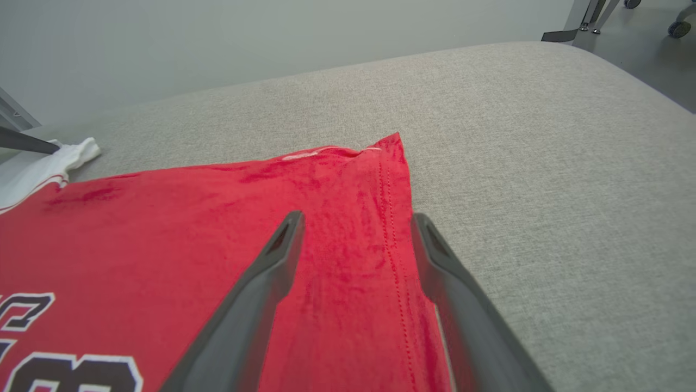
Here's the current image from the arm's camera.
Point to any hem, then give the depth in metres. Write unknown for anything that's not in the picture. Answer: (394, 256), 0.138 m
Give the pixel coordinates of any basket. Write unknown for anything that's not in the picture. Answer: unknown
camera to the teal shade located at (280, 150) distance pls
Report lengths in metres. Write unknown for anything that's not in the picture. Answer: unknown
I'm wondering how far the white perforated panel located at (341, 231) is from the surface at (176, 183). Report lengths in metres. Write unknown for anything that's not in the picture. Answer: unknown
